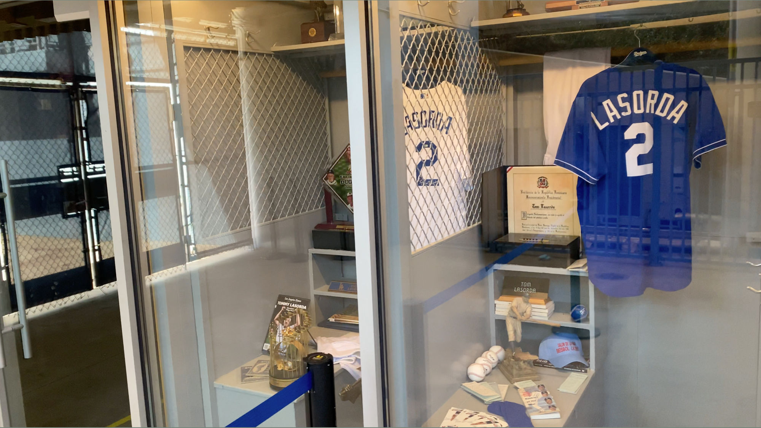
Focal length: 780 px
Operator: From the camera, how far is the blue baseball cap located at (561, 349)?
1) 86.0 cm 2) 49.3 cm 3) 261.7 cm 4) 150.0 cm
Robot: 3) 261.7 cm
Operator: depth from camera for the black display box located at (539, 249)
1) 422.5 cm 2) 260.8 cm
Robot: 2) 260.8 cm
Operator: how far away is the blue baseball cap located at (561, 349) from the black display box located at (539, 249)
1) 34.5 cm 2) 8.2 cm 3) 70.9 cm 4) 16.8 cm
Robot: 1) 34.5 cm
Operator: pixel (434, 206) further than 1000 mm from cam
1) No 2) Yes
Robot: 2) Yes
